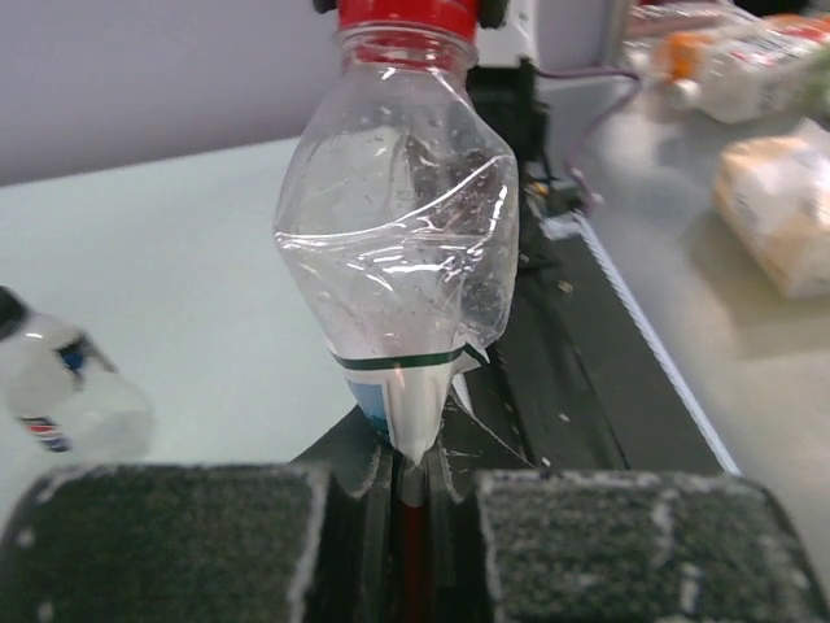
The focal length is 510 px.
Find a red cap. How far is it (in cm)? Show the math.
Location: (457, 22)
Endpoints: (340, 20), (476, 20)
Span in the image = 476 - 340 = 136 px
Real span ≈ 3.0 cm
Distance = focal length × real span / span in the image = 510 × 3.0 / 136 = 11.2 cm
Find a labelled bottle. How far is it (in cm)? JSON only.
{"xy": [68, 395], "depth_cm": 31.0}
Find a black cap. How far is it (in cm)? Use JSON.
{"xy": [13, 310], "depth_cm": 28.3}
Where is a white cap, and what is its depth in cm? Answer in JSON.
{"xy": [684, 91], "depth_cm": 58.6}
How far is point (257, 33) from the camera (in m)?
0.642
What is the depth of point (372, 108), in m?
0.100
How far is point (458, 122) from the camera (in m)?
0.105
